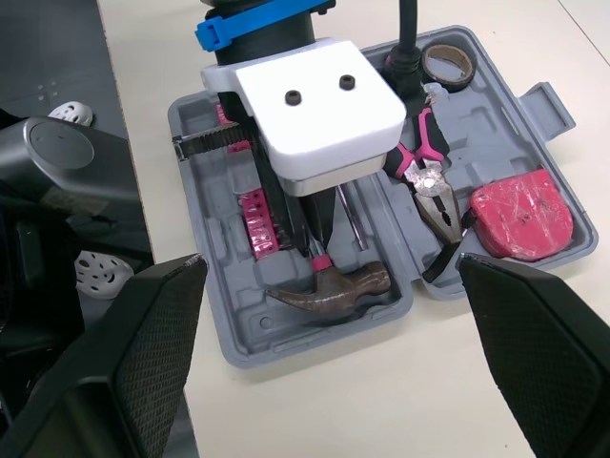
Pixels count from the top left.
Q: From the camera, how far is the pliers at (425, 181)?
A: 252 millimetres.
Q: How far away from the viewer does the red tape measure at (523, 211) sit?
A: 238 millimetres.
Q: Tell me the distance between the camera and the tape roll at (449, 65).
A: 291 millimetres.
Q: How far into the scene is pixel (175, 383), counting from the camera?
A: 78 millimetres.
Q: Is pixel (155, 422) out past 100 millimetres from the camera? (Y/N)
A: N.
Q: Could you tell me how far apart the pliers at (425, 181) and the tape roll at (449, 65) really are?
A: 109 millimetres.
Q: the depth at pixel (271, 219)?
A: 245 millimetres.
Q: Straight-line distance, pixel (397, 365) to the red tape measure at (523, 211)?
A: 126 millimetres.
